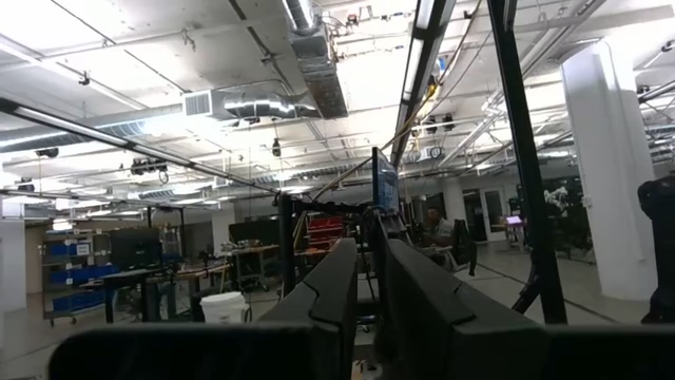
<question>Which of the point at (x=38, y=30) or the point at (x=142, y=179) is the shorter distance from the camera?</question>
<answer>The point at (x=38, y=30), by the look of it.</answer>
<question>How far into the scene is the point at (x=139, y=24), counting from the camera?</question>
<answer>Estimated at 2.76 m.</answer>
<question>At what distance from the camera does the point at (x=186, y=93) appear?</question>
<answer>Approximately 3.62 m.</answer>
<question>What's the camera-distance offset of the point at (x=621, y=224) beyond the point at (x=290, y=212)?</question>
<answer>by 2.11 m</answer>
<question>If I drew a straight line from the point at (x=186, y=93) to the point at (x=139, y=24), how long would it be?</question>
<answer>That's roughly 0.92 m.</answer>
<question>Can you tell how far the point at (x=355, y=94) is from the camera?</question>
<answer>Approximately 4.12 m.</answer>
